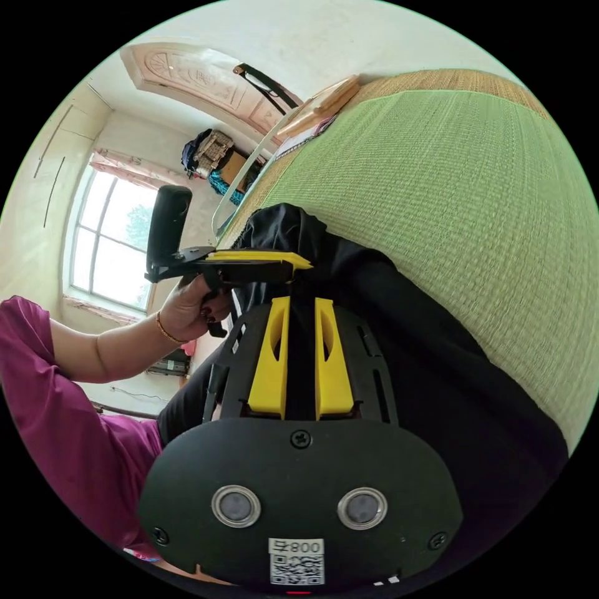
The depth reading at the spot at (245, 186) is 2.052m.
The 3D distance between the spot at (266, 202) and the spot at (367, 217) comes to 0.481m.
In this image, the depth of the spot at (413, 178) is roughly 0.192m.
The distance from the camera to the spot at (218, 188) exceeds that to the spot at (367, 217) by 2.008m.
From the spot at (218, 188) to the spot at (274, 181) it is 2.454m.
